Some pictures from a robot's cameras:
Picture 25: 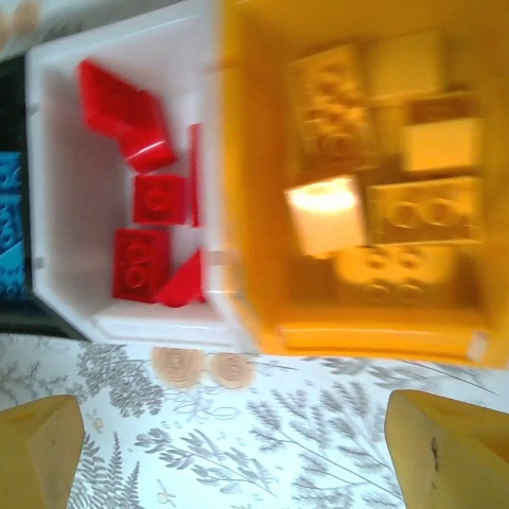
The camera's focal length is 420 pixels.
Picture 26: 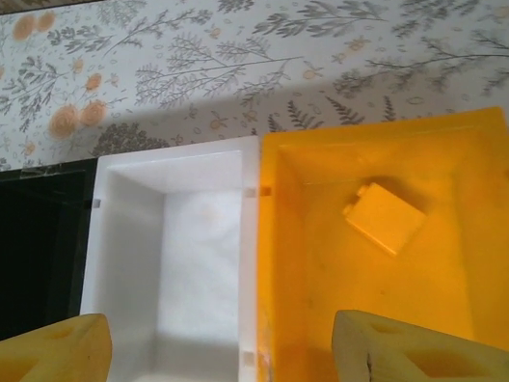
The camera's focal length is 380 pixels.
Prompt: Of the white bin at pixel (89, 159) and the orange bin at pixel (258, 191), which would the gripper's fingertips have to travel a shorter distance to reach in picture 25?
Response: The orange bin

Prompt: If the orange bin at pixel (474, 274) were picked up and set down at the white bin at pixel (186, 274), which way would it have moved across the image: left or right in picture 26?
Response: Left

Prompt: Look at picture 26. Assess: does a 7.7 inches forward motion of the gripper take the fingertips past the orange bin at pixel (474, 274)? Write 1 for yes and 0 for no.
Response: 1

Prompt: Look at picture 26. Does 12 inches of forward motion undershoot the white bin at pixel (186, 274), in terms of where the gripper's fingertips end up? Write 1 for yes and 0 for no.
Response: 0

